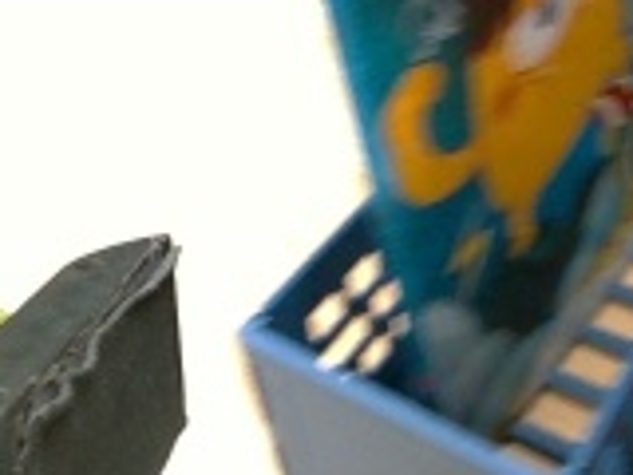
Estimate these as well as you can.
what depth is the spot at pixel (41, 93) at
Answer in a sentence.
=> The camera depth at the spot at pixel (41, 93) is 46.1 cm.
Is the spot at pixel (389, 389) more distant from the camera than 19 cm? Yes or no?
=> Yes
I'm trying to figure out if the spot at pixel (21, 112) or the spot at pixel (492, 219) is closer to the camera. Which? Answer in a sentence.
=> Comparing how far the spot at pixel (21, 112) and the spot at pixel (492, 219) are from the camera, the nearer is the spot at pixel (492, 219).
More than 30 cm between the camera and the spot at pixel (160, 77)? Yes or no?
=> Yes
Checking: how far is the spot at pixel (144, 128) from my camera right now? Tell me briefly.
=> The depth of the spot at pixel (144, 128) is 42.6 cm.
